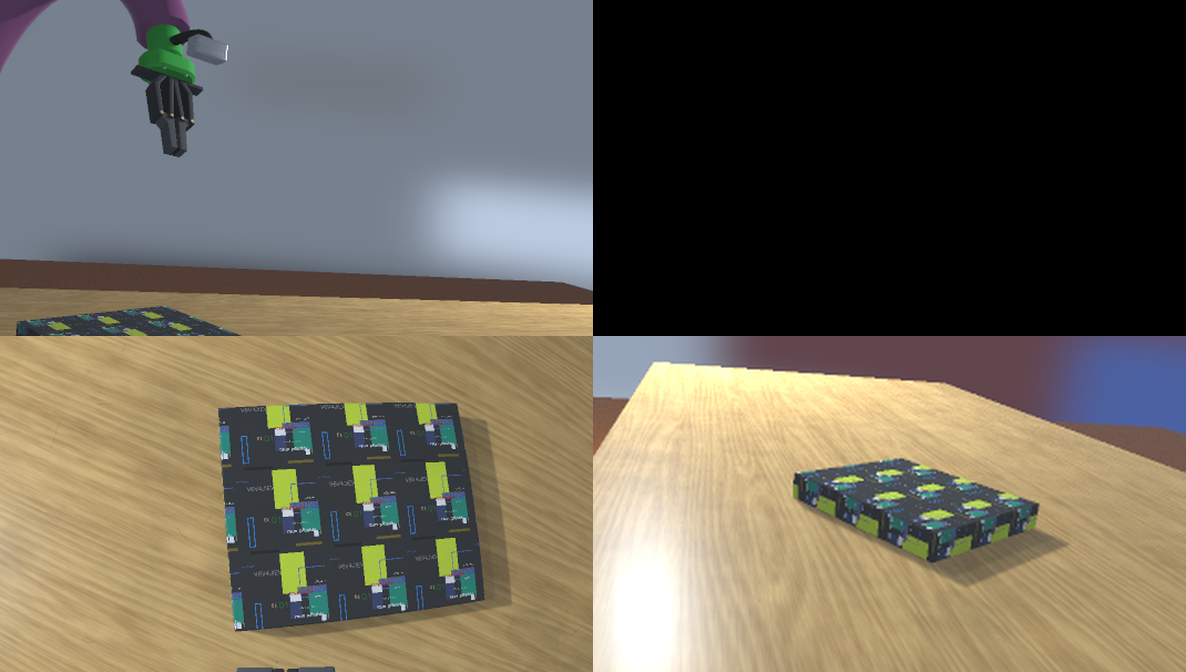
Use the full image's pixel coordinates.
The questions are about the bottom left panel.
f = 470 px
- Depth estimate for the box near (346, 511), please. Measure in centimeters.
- The box near (346, 511) is at a depth of 32.5 centimetres.
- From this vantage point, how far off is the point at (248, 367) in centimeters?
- The point at (248, 367) appears at a camera distance of 36.0 centimetres.
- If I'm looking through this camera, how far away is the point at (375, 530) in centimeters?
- In camera coordinates, the point at (375, 530) has a depth of 32.6 centimetres.
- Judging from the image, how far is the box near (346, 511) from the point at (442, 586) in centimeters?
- The vector from the box near (346, 511) to the point at (442, 586) has a length of 8.9 centimetres.
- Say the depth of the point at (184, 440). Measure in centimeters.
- The depth of the point at (184, 440) is 34.2 centimetres.
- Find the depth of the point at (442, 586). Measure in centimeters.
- In this image, the depth of the point at (442, 586) is roughly 32.7 centimetres.
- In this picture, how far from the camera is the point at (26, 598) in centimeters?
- The picture puts the point at (26, 598) at a depth of 30.4 centimetres.
